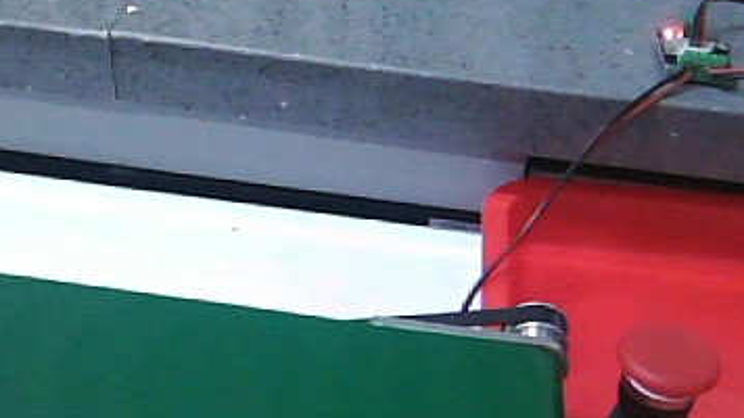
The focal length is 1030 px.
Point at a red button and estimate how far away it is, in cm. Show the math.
Pixel: (669, 360)
Edges: (619, 345), (718, 378)
Apparent span = √((718 − 619)² + (378 − 345)²) = 104 px
Real span ≈ 3.7 cm
Depth = focal length × real span ÷ apparent span = 1030 × 3.7 ÷ 104 = 36.6 cm
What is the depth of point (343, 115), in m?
0.527
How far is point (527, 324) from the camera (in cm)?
41.2
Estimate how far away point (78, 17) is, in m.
0.529
